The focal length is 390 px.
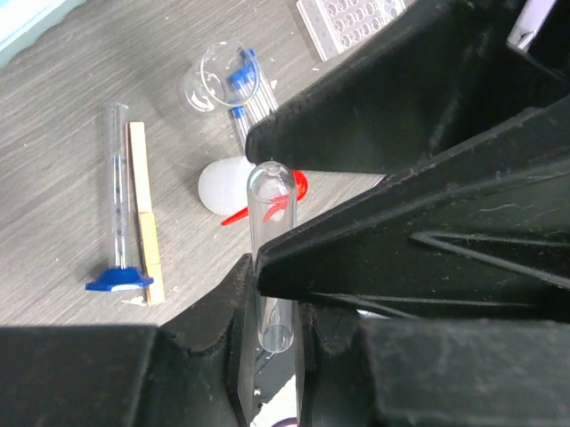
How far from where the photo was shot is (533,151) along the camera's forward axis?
0.226 ft

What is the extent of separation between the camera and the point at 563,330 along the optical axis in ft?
0.115

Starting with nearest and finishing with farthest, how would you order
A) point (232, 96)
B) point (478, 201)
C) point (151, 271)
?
point (478, 201)
point (151, 271)
point (232, 96)

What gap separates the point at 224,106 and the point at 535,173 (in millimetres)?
378

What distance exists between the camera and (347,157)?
5.41 inches

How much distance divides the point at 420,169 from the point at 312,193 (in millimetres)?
401

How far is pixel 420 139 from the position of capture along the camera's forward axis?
0.450 feet

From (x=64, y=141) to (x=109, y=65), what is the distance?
83mm

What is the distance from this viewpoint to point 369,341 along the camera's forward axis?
34 millimetres

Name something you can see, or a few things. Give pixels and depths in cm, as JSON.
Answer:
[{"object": "tabletop", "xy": [8, 196], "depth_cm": 31.7}]

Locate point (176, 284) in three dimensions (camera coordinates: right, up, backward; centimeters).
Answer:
(-11.2, -7.3, -39.7)

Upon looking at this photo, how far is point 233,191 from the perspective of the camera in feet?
1.098

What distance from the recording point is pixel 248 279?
4.49 inches

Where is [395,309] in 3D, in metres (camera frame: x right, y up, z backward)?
(0.028, -0.024, -0.096)

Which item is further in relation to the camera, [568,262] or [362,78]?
[362,78]

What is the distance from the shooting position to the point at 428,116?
5.18 inches

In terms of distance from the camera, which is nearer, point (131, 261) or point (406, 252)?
point (406, 252)

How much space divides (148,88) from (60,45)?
80 mm
